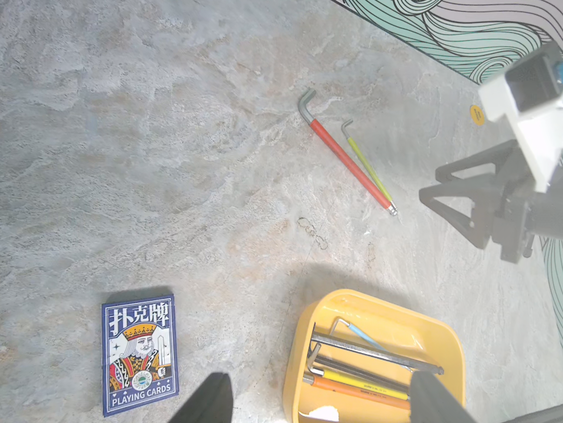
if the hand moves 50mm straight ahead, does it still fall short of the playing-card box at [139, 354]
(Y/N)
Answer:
Y.
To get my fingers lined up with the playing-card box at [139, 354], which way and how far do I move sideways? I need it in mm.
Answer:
169 left
